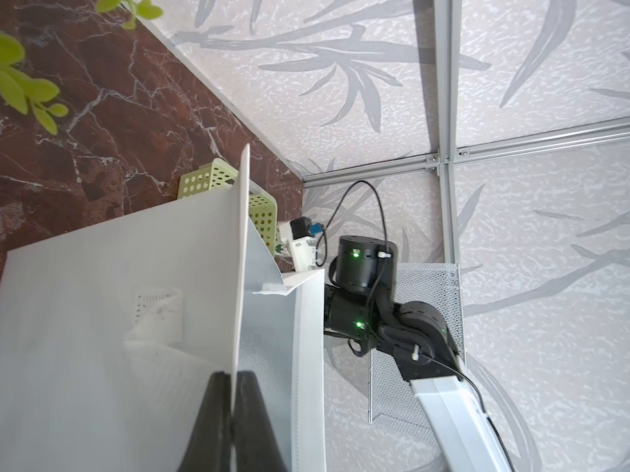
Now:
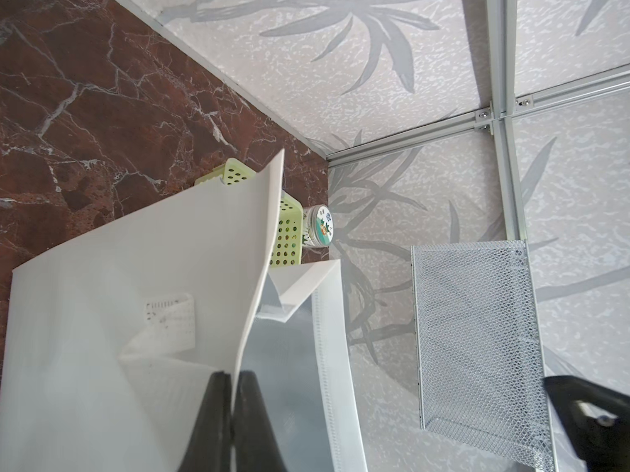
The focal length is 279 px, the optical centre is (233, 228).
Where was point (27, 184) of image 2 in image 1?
[53, 172]
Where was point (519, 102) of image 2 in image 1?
[459, 152]
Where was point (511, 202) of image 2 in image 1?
[449, 233]
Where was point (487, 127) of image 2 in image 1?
[434, 169]
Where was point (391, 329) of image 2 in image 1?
hidden
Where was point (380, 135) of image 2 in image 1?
[350, 165]
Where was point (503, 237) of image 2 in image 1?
[442, 261]
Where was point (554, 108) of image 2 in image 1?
[484, 161]
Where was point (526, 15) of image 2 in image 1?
[465, 86]
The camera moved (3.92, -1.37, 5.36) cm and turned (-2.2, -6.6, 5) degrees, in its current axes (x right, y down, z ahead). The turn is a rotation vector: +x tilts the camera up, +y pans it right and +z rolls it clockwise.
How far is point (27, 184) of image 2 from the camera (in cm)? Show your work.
In image 1: (53, 172)
Lens distortion: small
Without the rotation = (53, 172) rotated by (2.2, 6.6, -5) degrees = (90, 178)
Parallax in x = 90 − 27 = 63 px
Pixels from centre = 90 − 233 = -143 px
Depth = (focal length × move right − pixels from centre × move ahead) / parallax = (279 × 3.92 − (-143) × 5.36) / 63 = (1093.68 − (-766.48)) / 63 = 1860.16 / 63 = 29.5 cm
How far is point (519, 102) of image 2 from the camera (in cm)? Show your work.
In image 1: (459, 152)
Lens distortion: small, but non-square pixels can throw off triangulation
Estimated depth ≈ 58.5 cm
